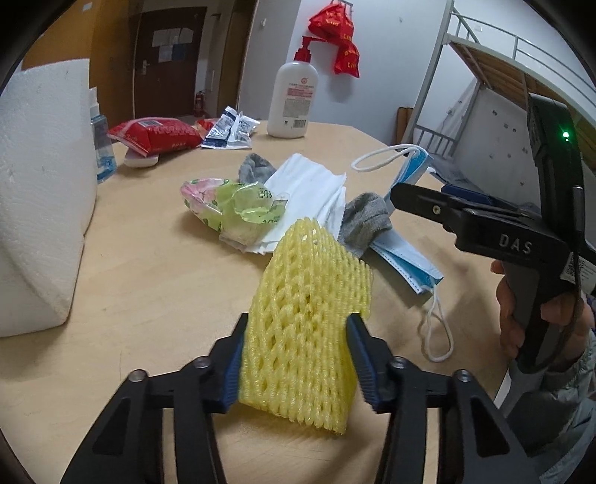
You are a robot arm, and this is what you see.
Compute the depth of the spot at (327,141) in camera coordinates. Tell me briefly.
Depth: 0.402 m.
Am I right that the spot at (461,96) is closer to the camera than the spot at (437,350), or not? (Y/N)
N
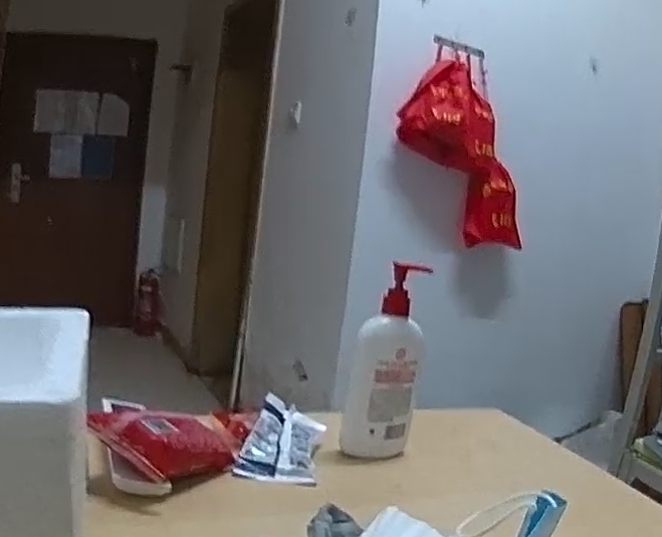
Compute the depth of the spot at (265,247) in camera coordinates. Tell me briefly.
Depth: 2.483 m.
